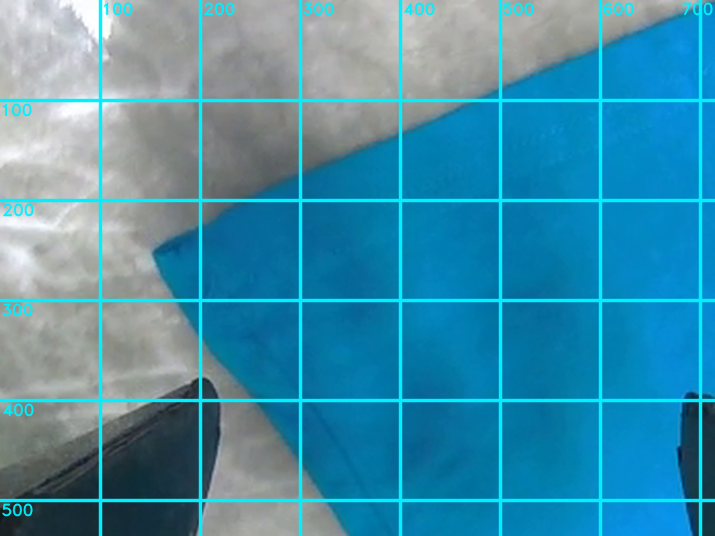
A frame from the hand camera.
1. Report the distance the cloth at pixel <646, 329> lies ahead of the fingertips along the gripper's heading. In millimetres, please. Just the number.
52
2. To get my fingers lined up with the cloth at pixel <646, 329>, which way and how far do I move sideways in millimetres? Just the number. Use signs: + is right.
+50
